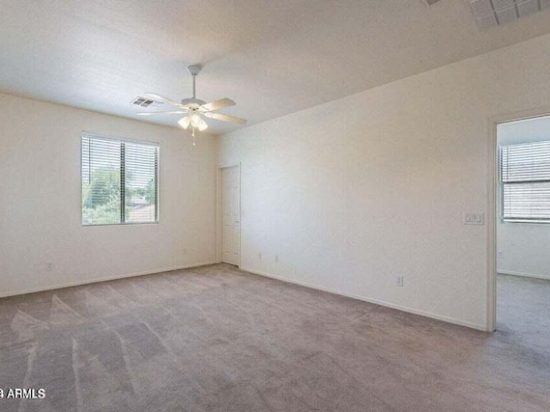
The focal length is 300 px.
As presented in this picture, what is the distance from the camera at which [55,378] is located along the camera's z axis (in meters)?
2.27

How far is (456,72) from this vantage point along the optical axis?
315cm

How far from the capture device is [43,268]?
182 inches

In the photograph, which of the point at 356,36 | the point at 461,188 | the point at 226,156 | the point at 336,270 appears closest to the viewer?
the point at 356,36

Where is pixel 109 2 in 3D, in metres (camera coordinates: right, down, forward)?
(-1.24, -1.54, 2.31)

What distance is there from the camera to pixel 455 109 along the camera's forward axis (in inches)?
125

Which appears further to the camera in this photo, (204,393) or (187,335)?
(187,335)

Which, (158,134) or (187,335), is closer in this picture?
(187,335)

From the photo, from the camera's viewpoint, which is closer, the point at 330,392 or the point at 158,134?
the point at 330,392

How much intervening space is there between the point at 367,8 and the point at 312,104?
7.42 feet

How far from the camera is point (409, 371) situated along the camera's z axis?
225 centimetres

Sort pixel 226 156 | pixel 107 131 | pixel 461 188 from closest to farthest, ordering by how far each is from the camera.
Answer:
1. pixel 461 188
2. pixel 107 131
3. pixel 226 156

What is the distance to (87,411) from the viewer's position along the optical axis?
1.91m

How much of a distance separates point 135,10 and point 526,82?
3483 mm

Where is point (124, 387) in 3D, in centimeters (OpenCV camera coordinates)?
(-106, 128, 215)

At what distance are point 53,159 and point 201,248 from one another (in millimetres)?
2984

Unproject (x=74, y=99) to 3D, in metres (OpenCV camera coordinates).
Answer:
(-2.93, -1.56, 4.51)

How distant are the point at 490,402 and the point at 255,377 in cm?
157

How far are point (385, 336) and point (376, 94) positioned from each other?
9.52 ft

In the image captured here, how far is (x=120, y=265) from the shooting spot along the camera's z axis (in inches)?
211

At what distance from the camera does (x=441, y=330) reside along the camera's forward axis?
2.99 m

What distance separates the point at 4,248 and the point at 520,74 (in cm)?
657

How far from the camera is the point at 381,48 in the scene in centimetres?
288
